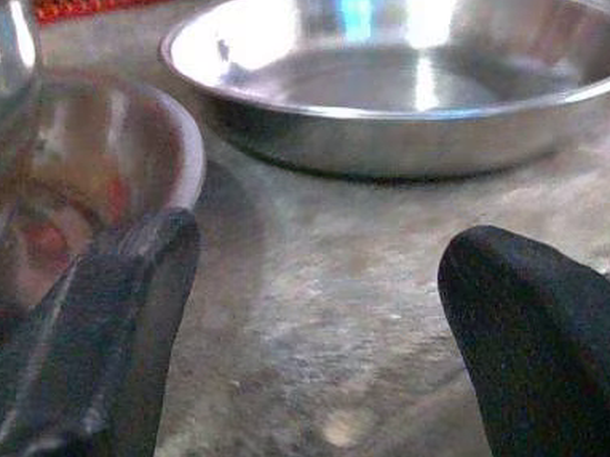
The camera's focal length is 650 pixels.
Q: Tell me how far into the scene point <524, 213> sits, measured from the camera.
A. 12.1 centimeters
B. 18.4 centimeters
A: B.
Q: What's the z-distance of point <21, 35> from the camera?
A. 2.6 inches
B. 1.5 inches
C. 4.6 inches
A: C.
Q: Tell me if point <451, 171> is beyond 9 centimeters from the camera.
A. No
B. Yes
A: B.
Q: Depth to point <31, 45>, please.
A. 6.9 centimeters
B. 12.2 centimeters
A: B.
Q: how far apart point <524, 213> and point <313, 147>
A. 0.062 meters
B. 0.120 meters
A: A.
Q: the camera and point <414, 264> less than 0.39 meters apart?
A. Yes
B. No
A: A.
